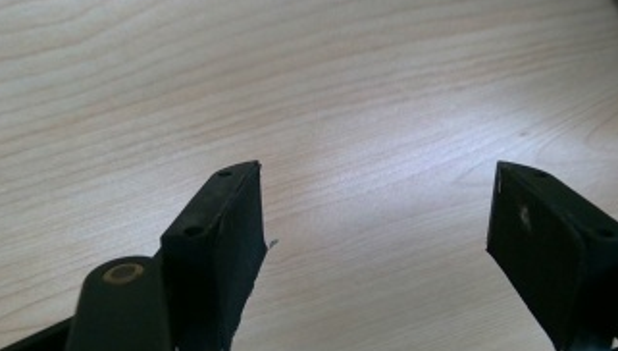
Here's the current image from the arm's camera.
Question: What is the distance between the camera and pixel (366, 72)?
A. 193 mm
B. 350 mm
C. 106 mm
D. 59 mm
Answer: A. 193 mm

Question: What is the distance between the camera and pixel (443, 340)?
A. 236 mm
B. 135 mm
Answer: A. 236 mm

Question: What is the distance between the camera and pixel (212, 350)?
A. 136 mm
B. 235 mm
C. 78 mm
Answer: C. 78 mm

Question: What is the distance between the camera and pixel (538, 238)?
A. 12 mm
B. 22 mm
C. 80 mm
D. 43 mm
Answer: C. 80 mm

Question: What is the distance between the camera and pixel (501, 99)?
A. 313 mm
B. 203 mm
Answer: B. 203 mm

Question: What is the distance between the camera and pixel (262, 147)?
A. 299 mm
B. 197 mm
Answer: B. 197 mm

Question: Range to pixel (378, 14)?
A. 114 mm
B. 187 mm
Answer: B. 187 mm

